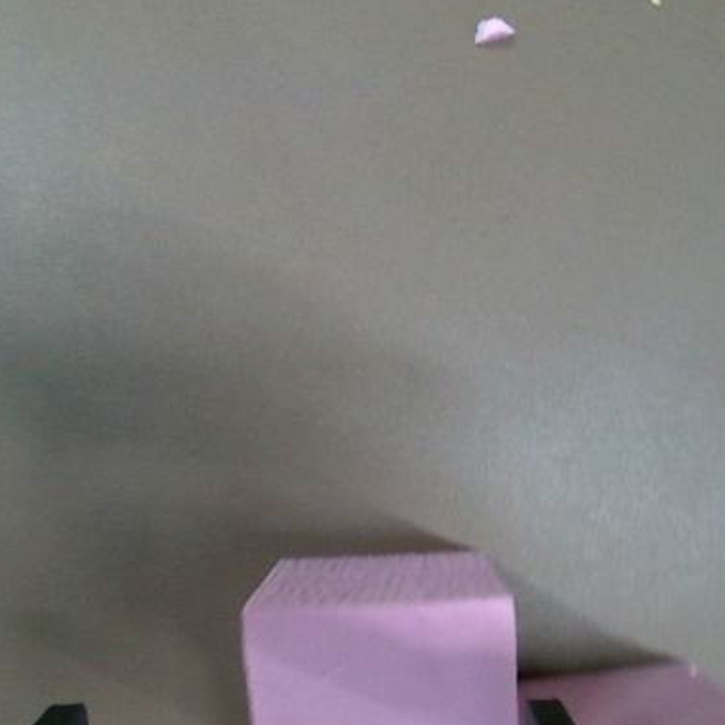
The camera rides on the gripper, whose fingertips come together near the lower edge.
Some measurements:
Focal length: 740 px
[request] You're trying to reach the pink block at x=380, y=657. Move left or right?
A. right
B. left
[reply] A
